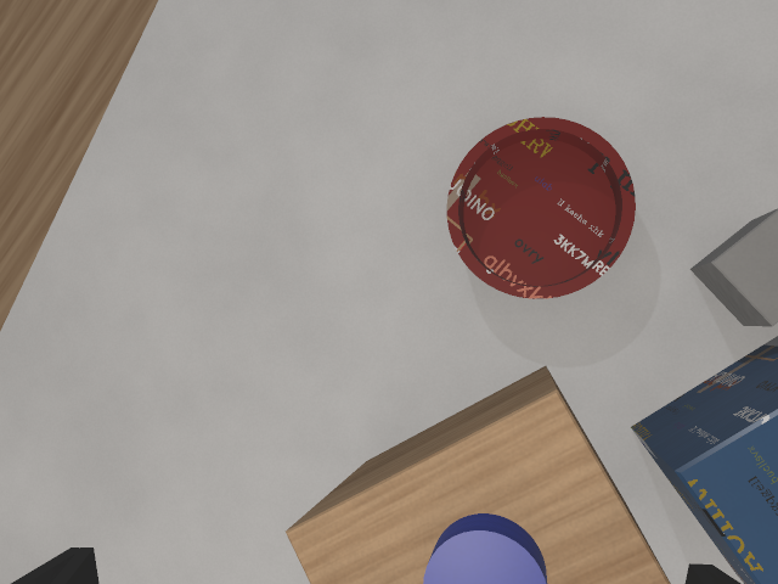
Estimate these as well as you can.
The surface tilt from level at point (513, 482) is 0°.
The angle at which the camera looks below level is 77°.
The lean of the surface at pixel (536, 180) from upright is 90°.
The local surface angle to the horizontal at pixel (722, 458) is 0°.
